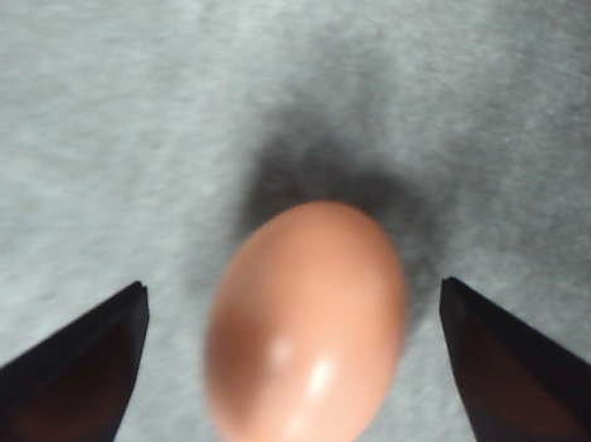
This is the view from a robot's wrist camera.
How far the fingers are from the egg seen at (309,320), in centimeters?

1.1

